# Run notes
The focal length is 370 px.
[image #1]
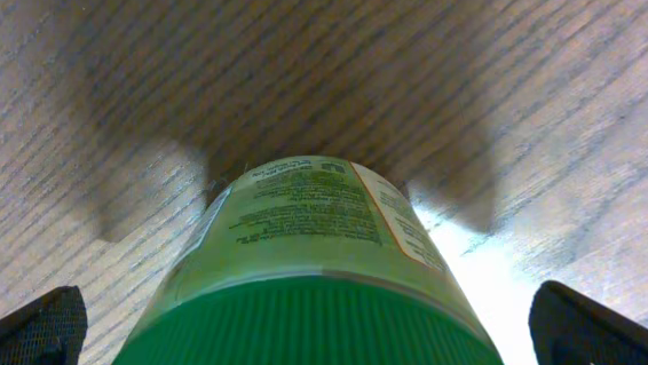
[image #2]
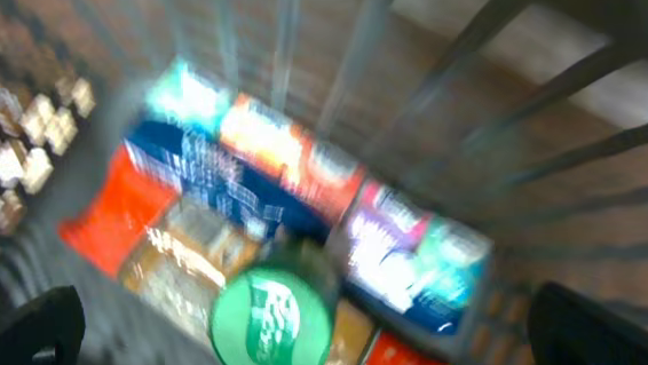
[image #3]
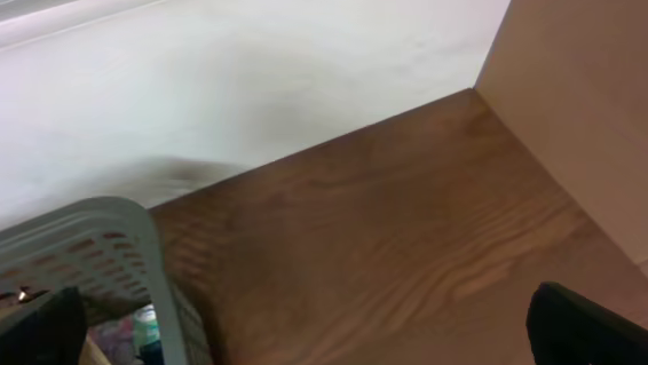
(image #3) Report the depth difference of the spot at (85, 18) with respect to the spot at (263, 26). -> Around -3.9 inches.
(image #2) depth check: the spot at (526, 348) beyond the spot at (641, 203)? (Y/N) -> Y.
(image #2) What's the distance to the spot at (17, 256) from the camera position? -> Around 10.6 inches.
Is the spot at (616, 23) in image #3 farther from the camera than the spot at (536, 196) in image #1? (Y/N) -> Y.
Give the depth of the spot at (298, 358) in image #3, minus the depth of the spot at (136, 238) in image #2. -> 10.7 inches.
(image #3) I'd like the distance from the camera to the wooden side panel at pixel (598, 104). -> Around 20.6 inches.
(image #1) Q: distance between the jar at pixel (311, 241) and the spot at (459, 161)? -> Around 2.4 inches.
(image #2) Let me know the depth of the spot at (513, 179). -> Around 7.8 inches.
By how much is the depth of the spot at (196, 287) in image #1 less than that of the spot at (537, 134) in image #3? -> 23.2 inches.
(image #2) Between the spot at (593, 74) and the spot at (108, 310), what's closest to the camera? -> The spot at (593, 74).
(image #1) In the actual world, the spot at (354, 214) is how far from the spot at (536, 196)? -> Around 2.6 inches.
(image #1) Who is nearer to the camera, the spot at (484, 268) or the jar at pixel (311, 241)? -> The jar at pixel (311, 241).
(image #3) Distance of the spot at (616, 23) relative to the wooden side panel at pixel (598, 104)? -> Around 4.3 inches.
